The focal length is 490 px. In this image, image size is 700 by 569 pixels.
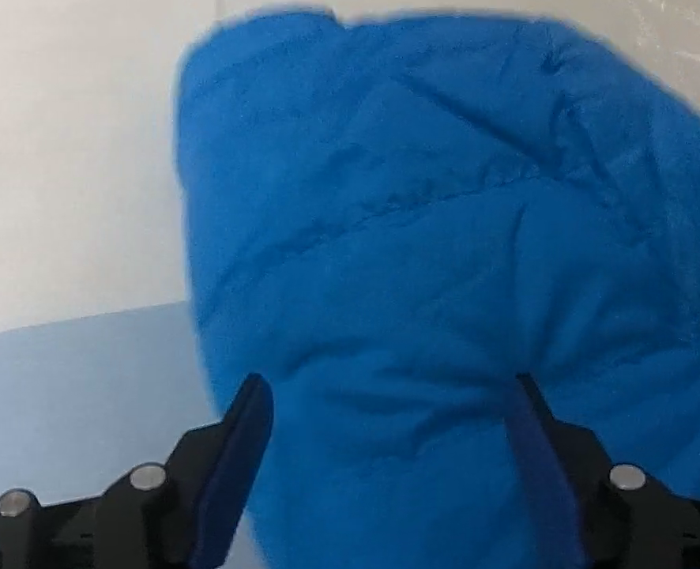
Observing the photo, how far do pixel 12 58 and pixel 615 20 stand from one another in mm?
496

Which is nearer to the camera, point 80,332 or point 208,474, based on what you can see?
point 208,474

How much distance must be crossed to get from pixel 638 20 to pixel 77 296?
20.08 inches

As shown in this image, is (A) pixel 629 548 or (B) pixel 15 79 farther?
(B) pixel 15 79

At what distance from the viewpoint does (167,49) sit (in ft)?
0.85

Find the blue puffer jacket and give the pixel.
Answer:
(468, 301)

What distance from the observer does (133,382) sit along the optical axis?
0.18 meters

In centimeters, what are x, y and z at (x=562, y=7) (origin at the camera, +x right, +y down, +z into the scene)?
(17.9, -23.8, 33.6)

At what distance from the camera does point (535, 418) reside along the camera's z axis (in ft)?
0.31

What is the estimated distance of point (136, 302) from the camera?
0.650 ft

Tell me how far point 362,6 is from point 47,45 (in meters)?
0.22

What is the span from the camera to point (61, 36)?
255 mm

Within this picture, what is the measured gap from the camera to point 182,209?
0.22 meters

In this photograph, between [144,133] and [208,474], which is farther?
[144,133]

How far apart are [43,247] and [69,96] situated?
3.95 inches

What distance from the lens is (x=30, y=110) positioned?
0.755 ft

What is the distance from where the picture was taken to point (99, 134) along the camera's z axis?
22.9cm

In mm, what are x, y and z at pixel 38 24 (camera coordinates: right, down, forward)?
(-231, -182, 258)
